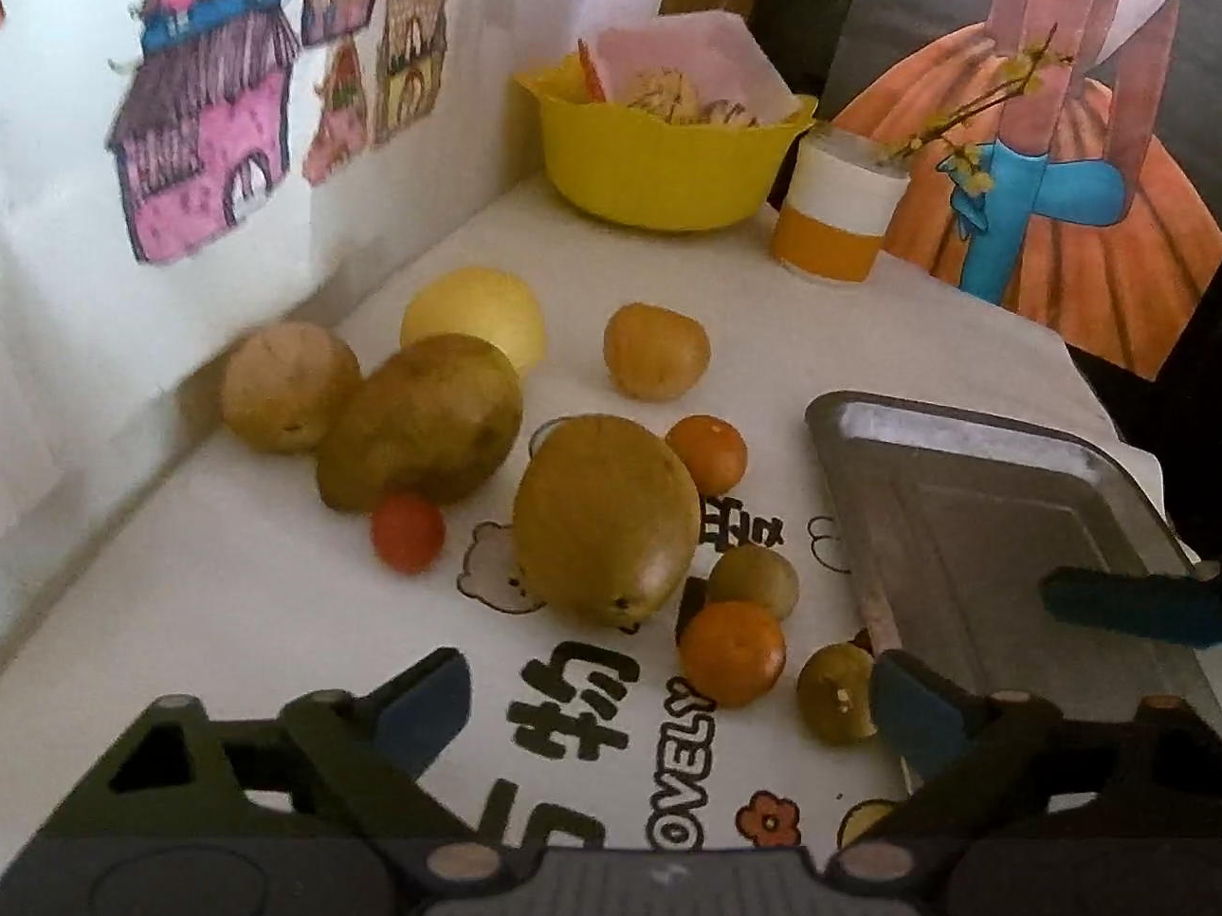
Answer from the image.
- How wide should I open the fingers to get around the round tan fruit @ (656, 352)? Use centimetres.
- 5 centimetres
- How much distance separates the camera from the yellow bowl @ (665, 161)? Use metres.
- 0.41 metres
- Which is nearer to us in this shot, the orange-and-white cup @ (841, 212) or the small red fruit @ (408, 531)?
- The small red fruit
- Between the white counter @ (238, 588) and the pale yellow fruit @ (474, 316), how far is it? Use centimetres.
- 13 centimetres
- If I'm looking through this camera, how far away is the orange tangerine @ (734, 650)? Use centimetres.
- 19 centimetres
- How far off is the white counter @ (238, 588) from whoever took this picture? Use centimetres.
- 18 centimetres
